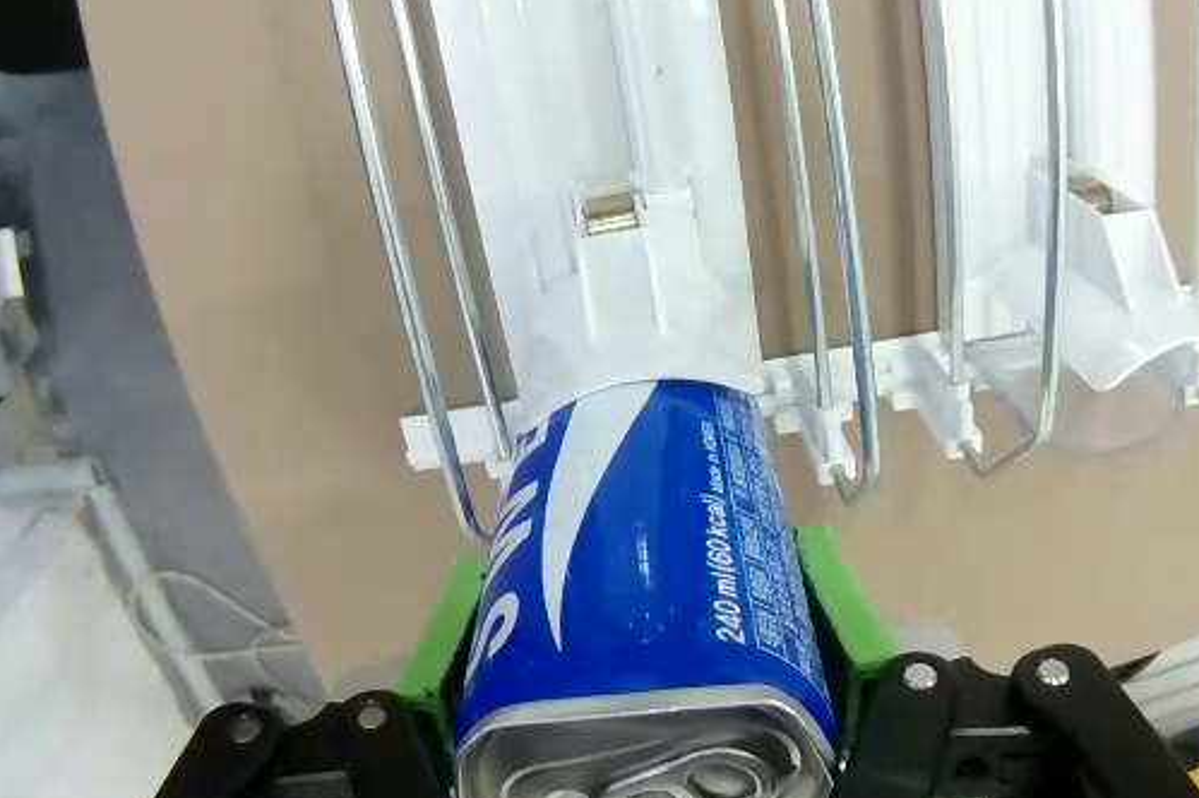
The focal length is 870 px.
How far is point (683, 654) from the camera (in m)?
0.10
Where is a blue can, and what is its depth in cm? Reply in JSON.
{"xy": [647, 621], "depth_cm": 10.1}
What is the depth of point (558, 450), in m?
0.14
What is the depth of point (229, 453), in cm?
24.3
